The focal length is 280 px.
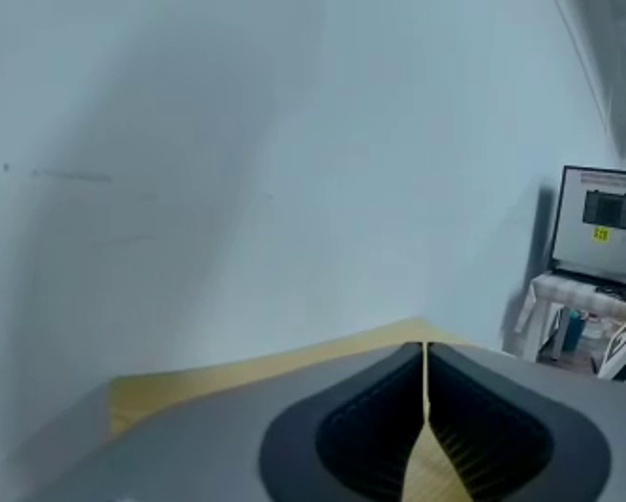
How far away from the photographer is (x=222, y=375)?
43.4cm

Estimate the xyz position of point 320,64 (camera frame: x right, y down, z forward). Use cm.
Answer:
(-0.6, -28.4, 39.5)

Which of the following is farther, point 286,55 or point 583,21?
point 583,21

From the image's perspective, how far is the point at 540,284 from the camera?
0.829 meters

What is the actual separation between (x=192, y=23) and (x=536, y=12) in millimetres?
1250

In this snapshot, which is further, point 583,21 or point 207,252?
point 583,21

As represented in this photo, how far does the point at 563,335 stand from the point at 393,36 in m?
2.072

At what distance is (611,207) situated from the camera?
650 mm

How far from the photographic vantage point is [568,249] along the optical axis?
82.1cm

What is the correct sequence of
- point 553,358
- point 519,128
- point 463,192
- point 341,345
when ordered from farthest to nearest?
point 553,358 > point 519,128 > point 463,192 > point 341,345

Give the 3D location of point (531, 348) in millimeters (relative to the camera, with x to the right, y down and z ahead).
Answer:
(857, 455, 936)

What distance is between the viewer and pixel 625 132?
2.464 m

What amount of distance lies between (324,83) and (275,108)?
9.1 centimetres

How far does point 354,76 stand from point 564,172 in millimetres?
1002

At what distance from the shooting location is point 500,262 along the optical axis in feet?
2.794

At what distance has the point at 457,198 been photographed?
63.7 centimetres

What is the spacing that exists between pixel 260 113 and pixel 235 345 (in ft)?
1.114

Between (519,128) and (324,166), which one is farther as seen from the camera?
(519,128)

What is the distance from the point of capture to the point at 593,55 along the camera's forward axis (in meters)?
1.167

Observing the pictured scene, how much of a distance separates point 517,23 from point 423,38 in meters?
0.567

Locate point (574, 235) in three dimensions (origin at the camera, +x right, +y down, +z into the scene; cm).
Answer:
(99.7, -2.3, 79.5)

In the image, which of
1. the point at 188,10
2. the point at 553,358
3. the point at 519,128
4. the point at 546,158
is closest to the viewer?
the point at 188,10

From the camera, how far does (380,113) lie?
46.8 cm
